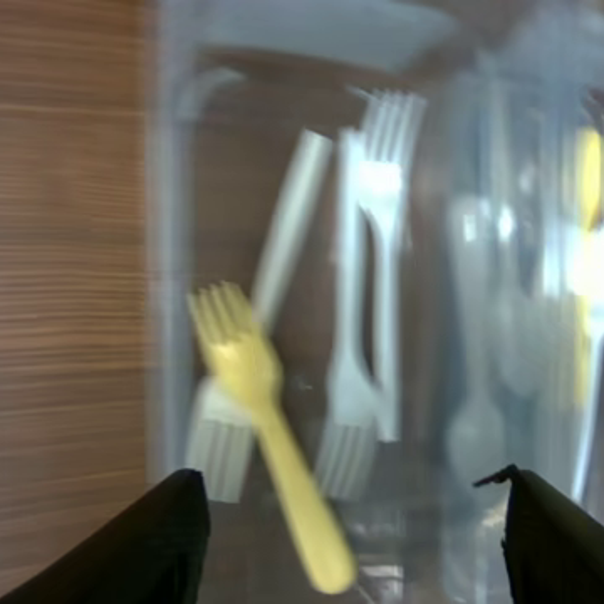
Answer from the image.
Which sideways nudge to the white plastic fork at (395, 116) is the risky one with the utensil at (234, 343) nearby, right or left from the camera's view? Left
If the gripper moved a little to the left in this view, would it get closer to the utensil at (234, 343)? Yes
